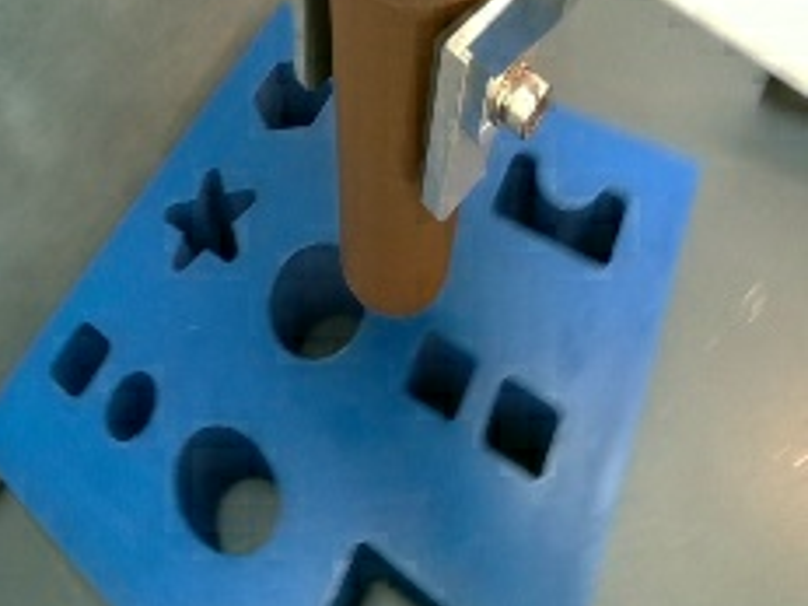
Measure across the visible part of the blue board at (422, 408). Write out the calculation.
Real span ≈ 23.3 cm
Edge pixels: (76, 287), (620, 478)
Apparent span = √((620 - 76)² + (478 - 287)²) = 577 px
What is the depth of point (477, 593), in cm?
17.4
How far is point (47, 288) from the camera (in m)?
0.280
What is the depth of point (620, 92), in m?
0.323
